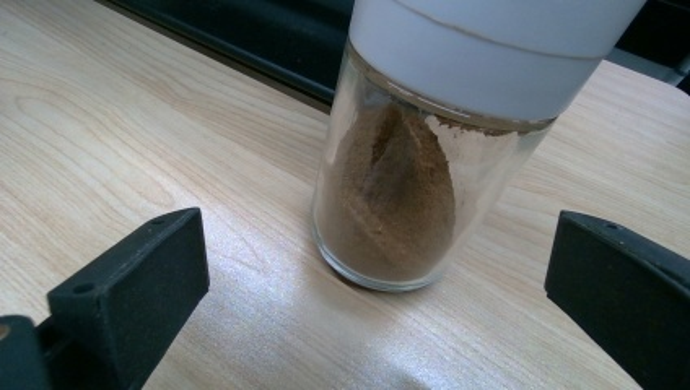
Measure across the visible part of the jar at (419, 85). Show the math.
Actual size ~ 5.5 cm
Opposite edges: (350, 35), (523, 162)
Size in pixels = sqrt((523 - 350)**2 + (162 - 35)**2) = 215 px
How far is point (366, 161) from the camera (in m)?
0.097
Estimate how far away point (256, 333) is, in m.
0.115
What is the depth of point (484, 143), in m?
0.081
